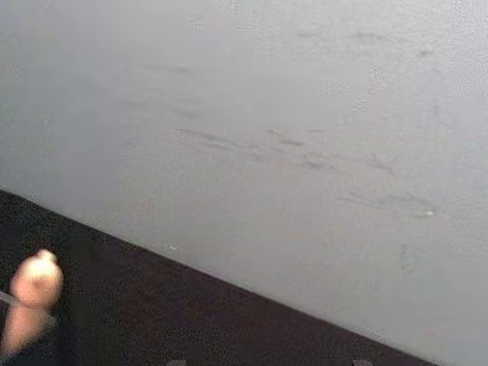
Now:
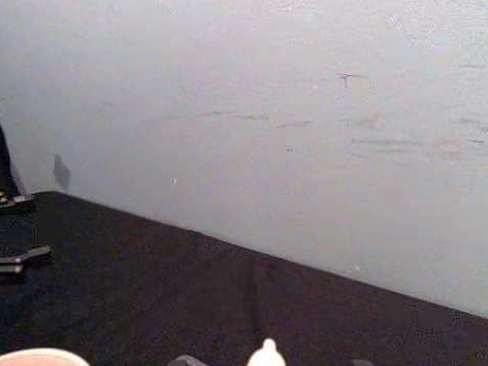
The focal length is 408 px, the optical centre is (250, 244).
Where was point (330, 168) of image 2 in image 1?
[159, 151]
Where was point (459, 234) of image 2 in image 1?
[257, 226]
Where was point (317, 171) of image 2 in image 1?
[147, 152]
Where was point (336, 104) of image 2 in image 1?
[171, 94]
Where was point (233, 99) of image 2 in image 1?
[75, 65]
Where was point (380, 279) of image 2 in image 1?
[191, 260]
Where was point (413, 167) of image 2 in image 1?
[228, 163]
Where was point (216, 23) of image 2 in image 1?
out of view
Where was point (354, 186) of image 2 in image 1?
[178, 171]
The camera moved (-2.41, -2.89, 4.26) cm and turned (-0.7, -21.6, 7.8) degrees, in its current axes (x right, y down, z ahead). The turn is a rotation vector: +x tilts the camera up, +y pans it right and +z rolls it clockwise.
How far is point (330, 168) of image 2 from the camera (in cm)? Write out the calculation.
Match in image 1: (159, 151)
Lens distortion: small
Corrected for the turn = (159, 151) rotated by (0.7, 21.6, -7.8) degrees = (302, 150)
Disparity in x = 302 - 330 = -28 px
Pixels from centre = 302 - 250 = 52 px
Depth = (focal length * move right - pixels from centre * move ahead) / disparity = (408 * (-2.41) - 52 * 4.26) / (-28) = (-983.28 - 221.52) / (-28) = -1204.8 / (-28) = 43.0 cm
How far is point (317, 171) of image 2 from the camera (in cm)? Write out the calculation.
Match in image 1: (147, 152)
Lens distortion: small
Corrected for the turn = (147, 152) rotated by (0.7, 21.6, -7.8) degrees = (291, 153)
Disparity in x = 291 - 317 = -26 px
Pixels from centre = 291 - 250 = 41 px
Depth = (focal length * move right - pixels from centre * move ahead) / disparity = (408 * (-2.41) - 41 * 4.26) / (-26) = (-983.28 - 174.66) / (-26) = -1157.94 / (-26) = 44.5 cm
